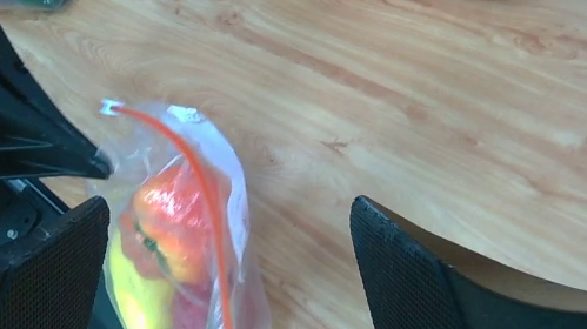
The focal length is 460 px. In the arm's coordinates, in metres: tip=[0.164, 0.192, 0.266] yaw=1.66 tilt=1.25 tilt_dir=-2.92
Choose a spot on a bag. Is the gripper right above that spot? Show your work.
Bag: at (179, 253)
Spot straight below the gripper: (345, 274)
Offset right in the image ≈ -0.079 m
Offset up in the image ≈ 0.004 m
Image right, in the arm's axes = (cos(yaw), sin(yaw)) = (cos(1.66), sin(1.66)) = (-0.089, 0.996)
Image up, in the arm's axes = (-sin(yaw), cos(yaw)) = (-0.996, -0.089)
Move = offset right × image right + offset up × image up = -0.079 × (-0.089, 0.996) + 0.004 × (-0.996, -0.089) = (0.003, -0.079) m
New position = tip + move = (0.164, 0.192) + (0.003, -0.079) = (0.167, 0.113) m
Length of the move = √(0.003² + (-0.079)²) = 0.079 m
Lined up (within 0.02 m)? 0.079 ≥ 0.02, so no
